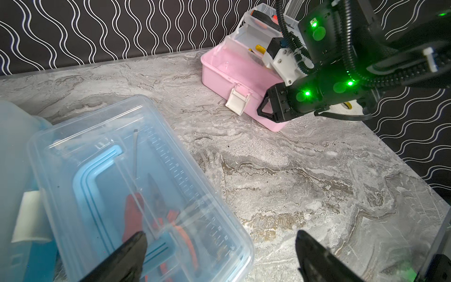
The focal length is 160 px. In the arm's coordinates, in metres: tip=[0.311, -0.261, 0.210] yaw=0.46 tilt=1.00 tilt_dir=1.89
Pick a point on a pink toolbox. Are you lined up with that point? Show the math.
Pink toolbox: at (245, 89)
Going straight down, the gripper lands at: (197, 226)
Error right in the image ≈ 0.090 m
Error up in the image ≈ 0.267 m
Image right, in the arm's axes = (cos(yaw), sin(yaw)) = (cos(0.46), sin(0.46)) = (0.896, 0.444)
Image up, in the arm's axes = (-sin(yaw), cos(yaw)) = (-0.444, 0.896)
Move = error right × image right + error up × image up = 0.090 × (0.896, 0.444) + 0.267 × (-0.444, 0.896) = (-0.038, 0.279) m
Goal = tip + move = (0.311, -0.261) + (-0.038, 0.279) = (0.273, 0.018) m
Length of the move = √((-0.038)² + 0.279²) = 0.282 m
Lined up (within 0.02 m)? 0.282 ≥ 0.02, so no
